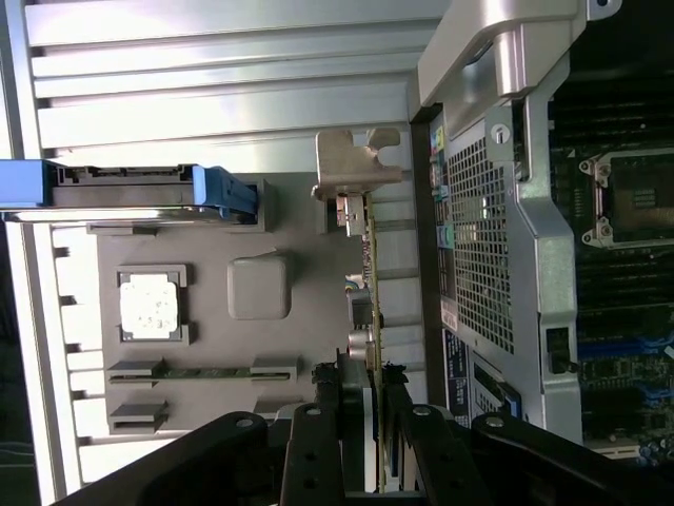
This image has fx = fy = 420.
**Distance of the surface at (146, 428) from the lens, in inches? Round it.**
Approximately 12 inches.

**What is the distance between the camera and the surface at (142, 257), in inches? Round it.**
Approximately 13 inches.

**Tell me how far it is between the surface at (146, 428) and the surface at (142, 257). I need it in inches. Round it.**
Approximately 5 inches.

